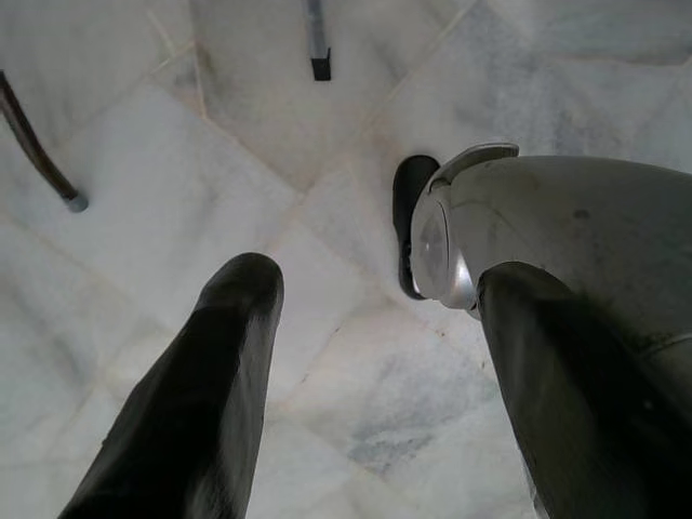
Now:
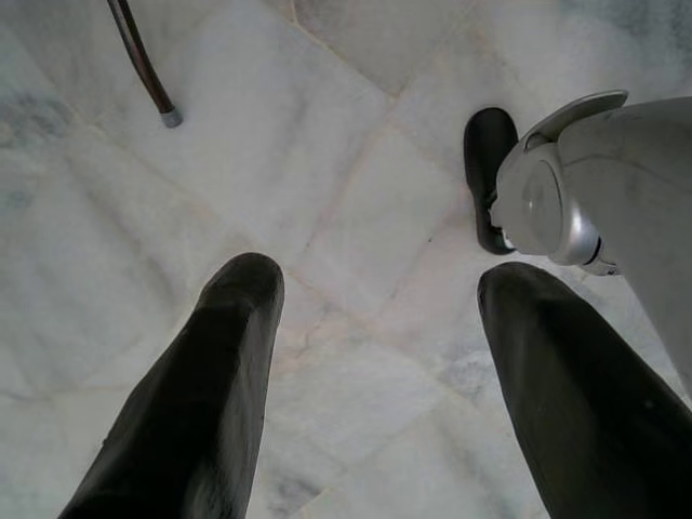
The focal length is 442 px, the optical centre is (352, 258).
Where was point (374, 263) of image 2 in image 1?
[285, 349]
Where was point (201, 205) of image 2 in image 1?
[109, 289]
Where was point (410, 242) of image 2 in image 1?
[320, 330]
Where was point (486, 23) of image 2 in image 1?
[390, 129]
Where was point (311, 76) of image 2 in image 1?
[220, 168]
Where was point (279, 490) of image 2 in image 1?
out of view
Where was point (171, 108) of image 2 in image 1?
[74, 193]
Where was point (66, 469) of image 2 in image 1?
out of view
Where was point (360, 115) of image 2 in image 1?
[269, 208]
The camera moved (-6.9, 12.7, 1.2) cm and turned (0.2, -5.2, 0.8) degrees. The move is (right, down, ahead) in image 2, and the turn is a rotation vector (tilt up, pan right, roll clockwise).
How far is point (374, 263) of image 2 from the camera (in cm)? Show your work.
In image 1: (285, 349)
Lens distortion: small
Without the rotation = (285, 349) rotated by (-0.2, 5.2, -0.8) degrees = (327, 350)
Parallax in y = 350 - 263 = 87 px
Pixels from centre = 350 - 258 = 92 px
Depth = (focal length * move down - pixels from centre * move ahead) / parallax = (442 * 12.7 - 92 * 1.2) / 87 = (5613.4 - 110.4) / 87 = 5503 / 87 = 63.3 cm
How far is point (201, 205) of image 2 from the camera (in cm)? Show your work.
In image 1: (109, 289)
Lens distortion: small
Without the rotation = (109, 289) rotated by (-0.2, 5.2, -0.8) degrees = (159, 292)
Parallax in y = 292 - 205 = 87 px
Pixels from centre = 292 - 258 = 34 px
Depth = (focal length * move down - pixels from centre * move ahead) / parallax = (442 * 12.7 - 34 * 1.2) / 87 = (5613.4 - 40.8) / 87 = 5572.6 / 87 = 64.1 cm
